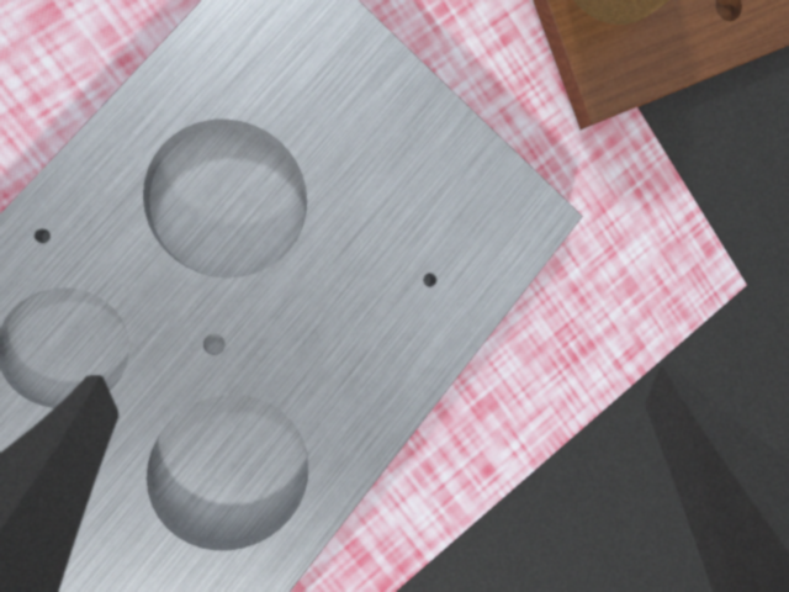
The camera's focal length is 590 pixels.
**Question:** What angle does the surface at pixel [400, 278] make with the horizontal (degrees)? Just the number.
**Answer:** 0

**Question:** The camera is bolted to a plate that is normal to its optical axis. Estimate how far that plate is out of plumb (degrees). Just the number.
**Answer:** 77

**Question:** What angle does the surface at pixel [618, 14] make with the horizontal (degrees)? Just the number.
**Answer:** 90

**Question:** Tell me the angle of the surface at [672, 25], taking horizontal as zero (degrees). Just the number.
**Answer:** 0

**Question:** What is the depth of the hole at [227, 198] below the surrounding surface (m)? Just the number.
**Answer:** 0.01

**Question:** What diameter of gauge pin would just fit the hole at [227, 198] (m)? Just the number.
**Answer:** 0.05

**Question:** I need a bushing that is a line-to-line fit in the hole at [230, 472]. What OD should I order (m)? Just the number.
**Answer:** 0.05

